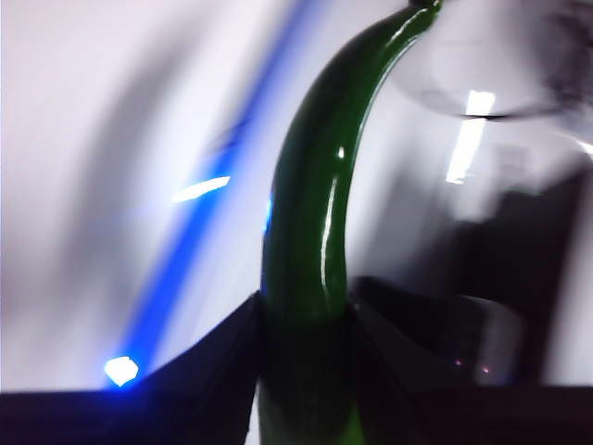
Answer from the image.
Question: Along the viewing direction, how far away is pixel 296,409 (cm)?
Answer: 9.6cm.

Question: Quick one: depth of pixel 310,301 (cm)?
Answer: 9.5cm.

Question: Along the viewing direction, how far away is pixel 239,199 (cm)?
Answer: 23.1cm.

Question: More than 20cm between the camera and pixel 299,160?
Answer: No.

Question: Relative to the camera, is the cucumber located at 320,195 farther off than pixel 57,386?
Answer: No.

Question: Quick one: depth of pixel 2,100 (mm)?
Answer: 151mm.

